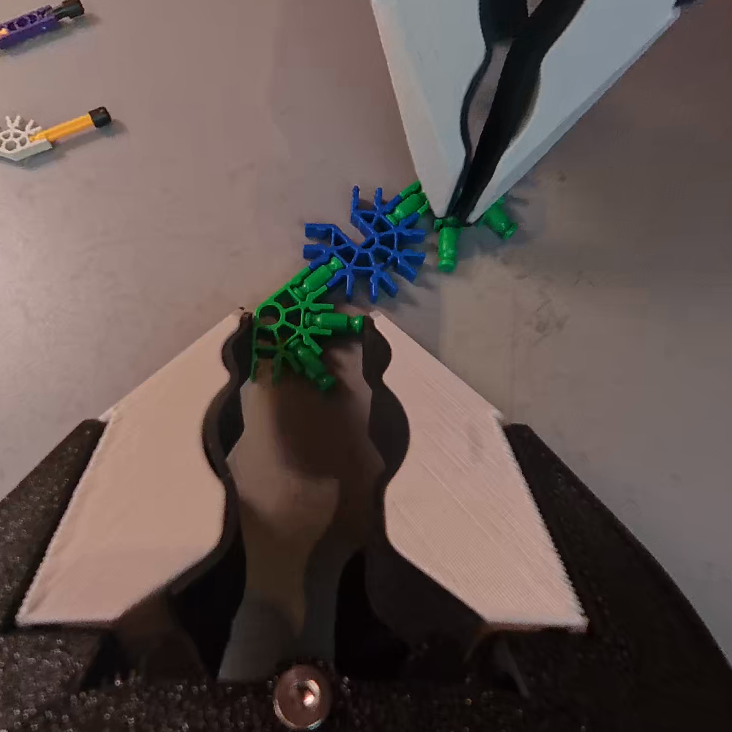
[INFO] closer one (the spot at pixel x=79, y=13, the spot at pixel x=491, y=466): the spot at pixel x=491, y=466
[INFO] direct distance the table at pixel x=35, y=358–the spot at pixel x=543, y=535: 5.7 in
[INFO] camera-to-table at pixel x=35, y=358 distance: 5.6 in
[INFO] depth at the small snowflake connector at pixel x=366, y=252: 6.2 in
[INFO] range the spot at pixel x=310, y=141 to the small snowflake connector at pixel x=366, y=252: 1.9 in
